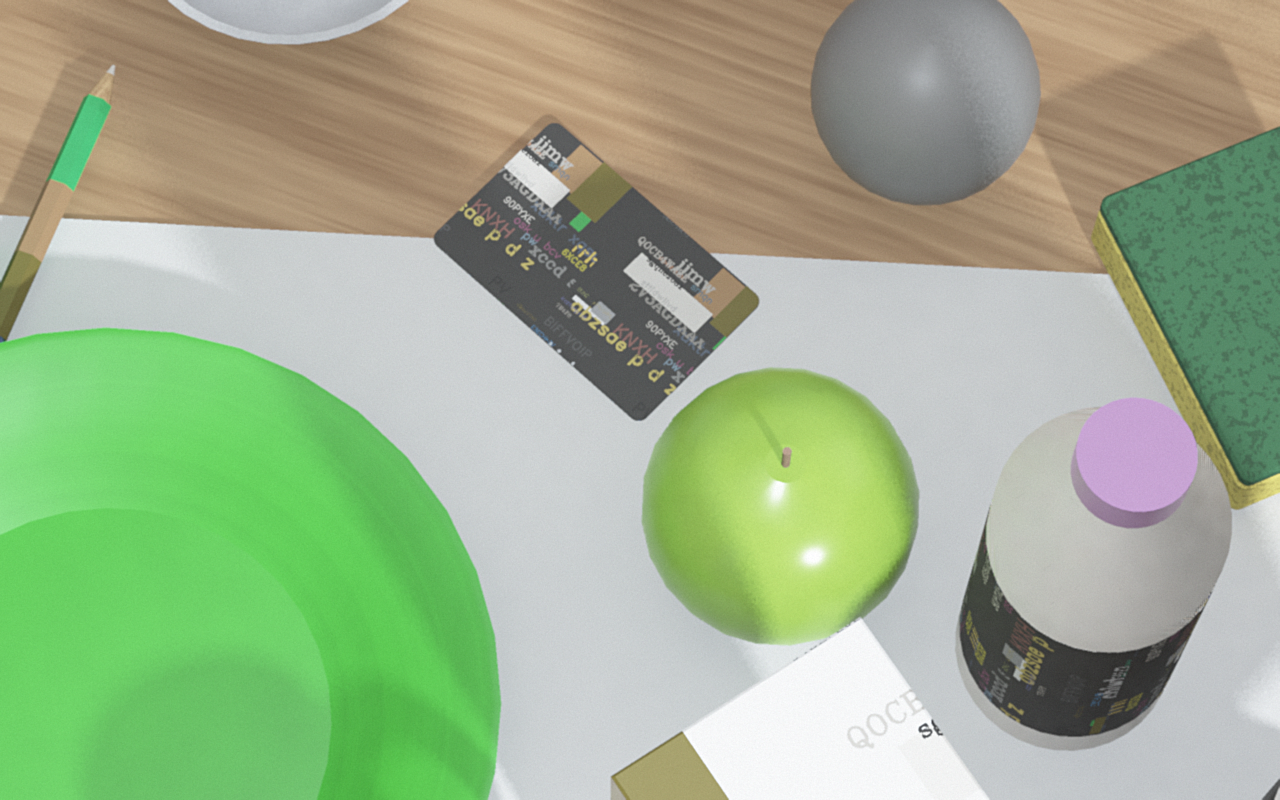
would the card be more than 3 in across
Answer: nope
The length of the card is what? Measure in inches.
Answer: I make the card about 3.4 in.
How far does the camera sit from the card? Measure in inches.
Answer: Around 44.7 in.
